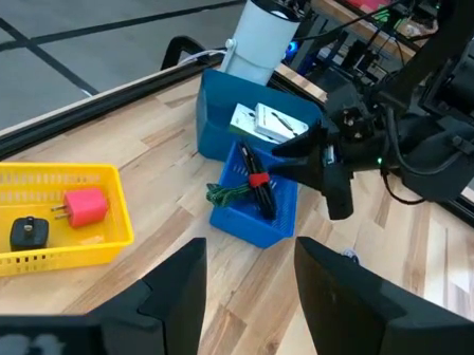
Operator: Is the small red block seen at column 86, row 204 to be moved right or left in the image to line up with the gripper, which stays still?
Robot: right
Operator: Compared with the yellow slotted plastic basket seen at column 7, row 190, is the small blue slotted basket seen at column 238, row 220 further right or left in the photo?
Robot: right
